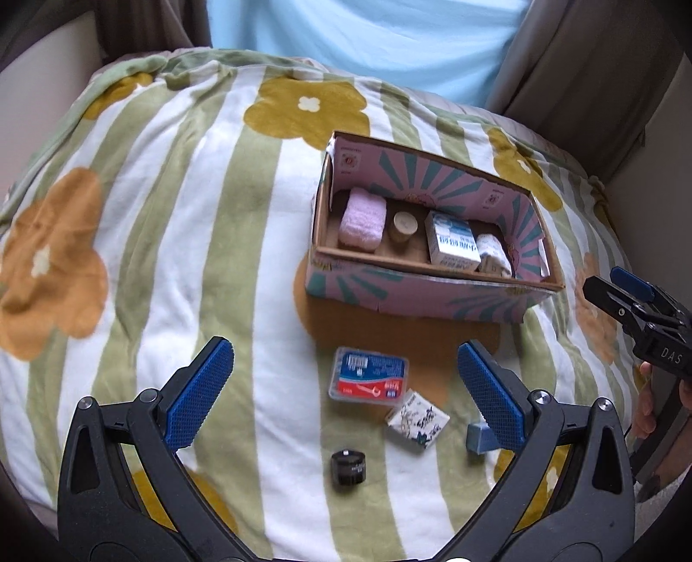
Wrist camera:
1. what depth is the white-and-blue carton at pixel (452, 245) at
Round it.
Roughly 33 centimeters
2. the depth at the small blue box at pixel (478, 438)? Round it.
Roughly 24 centimeters
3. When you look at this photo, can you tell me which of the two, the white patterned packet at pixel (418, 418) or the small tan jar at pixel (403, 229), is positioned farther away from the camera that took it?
The small tan jar
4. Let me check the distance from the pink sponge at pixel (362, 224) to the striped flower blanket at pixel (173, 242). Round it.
Roughly 24 centimeters
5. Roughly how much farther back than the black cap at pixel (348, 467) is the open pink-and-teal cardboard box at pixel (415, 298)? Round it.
Roughly 7 centimeters
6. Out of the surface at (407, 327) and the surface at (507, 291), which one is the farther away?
The surface at (407, 327)
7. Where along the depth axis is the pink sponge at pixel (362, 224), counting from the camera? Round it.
Roughly 32 centimeters
